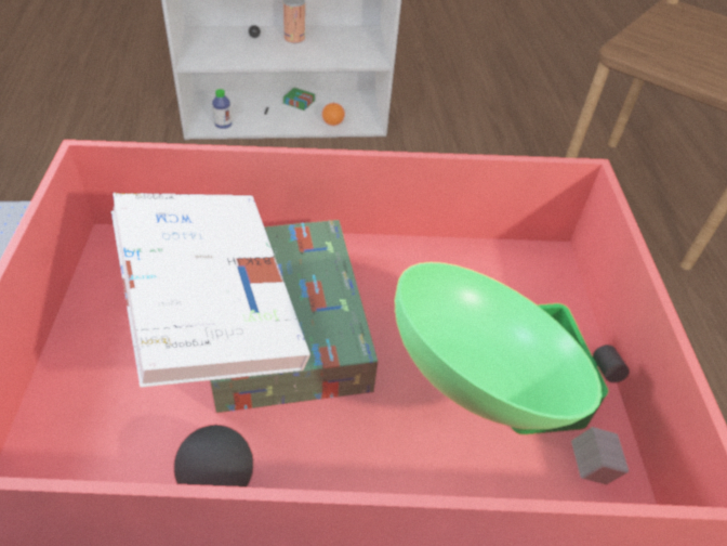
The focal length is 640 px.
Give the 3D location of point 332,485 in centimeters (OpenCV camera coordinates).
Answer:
(-2.7, 18.7, 56.5)

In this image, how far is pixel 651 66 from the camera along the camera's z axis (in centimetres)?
153.0

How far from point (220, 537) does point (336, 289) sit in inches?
10.41

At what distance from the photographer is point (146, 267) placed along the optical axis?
57.1cm

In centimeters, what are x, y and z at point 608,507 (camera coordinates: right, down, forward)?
(16.5, 15.9, 44.8)

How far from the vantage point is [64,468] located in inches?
21.88

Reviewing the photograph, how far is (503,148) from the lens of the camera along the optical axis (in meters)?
2.065

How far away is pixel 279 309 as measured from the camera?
59.1 centimetres

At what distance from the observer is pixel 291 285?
0.653 metres

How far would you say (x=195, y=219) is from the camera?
63.5 centimetres

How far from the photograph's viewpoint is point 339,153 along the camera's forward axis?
2.312 ft

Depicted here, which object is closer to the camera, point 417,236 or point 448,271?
point 448,271

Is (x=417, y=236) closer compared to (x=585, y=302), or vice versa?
(x=585, y=302)

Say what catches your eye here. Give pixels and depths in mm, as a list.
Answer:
- bowl [492,349]: 610 mm
- block [599,456]: 565 mm
- cap [610,363]: 586 mm
- book [203,289]: 576 mm

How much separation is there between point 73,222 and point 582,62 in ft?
7.332

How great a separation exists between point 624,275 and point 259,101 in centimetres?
172.4

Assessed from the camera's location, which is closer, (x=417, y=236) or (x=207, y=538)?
(x=207, y=538)

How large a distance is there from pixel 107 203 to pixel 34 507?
1.313ft
